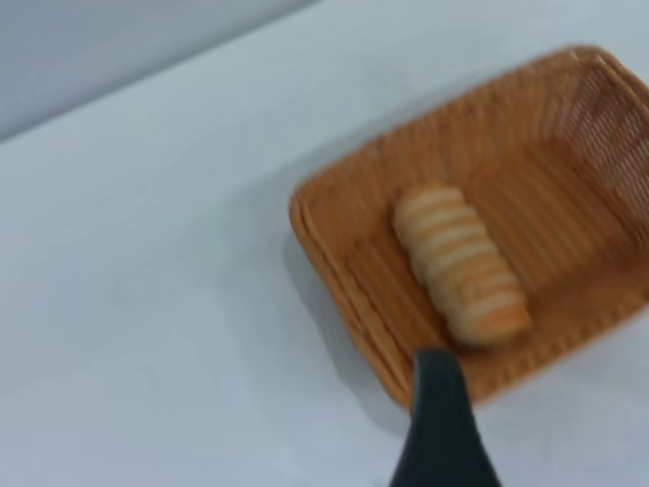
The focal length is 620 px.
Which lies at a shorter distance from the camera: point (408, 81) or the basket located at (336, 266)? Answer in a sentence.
The basket located at (336, 266) is nearer the lens.
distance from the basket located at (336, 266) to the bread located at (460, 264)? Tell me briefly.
Best guess: 10.2 cm.
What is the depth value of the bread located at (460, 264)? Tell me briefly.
Estimated at 46.1 cm.
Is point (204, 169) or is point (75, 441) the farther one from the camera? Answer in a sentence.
I'd go with point (204, 169).
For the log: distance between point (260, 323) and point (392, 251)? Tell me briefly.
12.5 cm or so.
